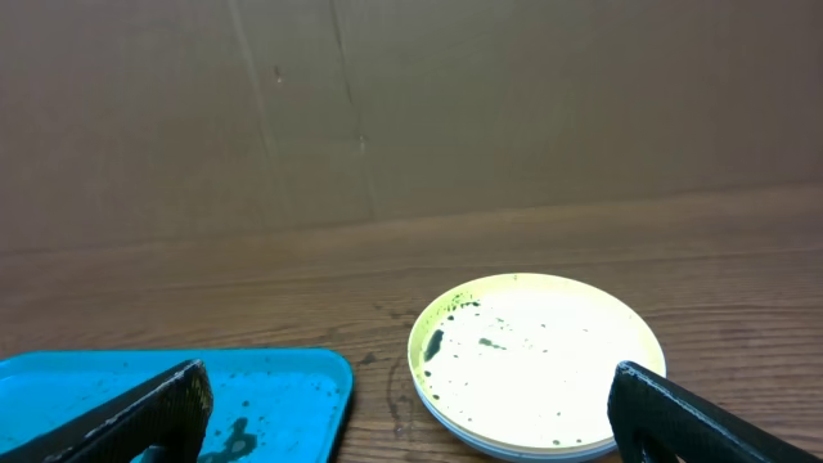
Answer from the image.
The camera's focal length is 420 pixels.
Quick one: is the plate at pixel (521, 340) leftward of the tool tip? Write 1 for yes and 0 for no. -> 0
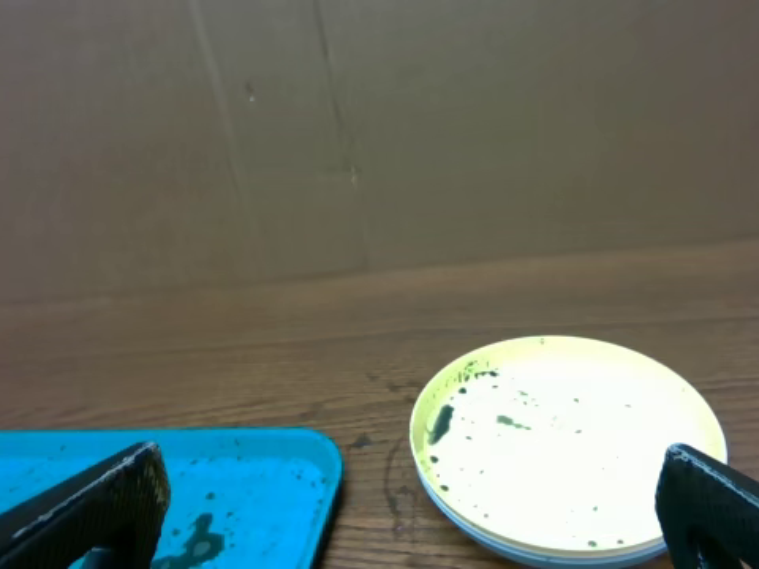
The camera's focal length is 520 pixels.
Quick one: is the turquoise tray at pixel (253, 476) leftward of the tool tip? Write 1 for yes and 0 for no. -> 1
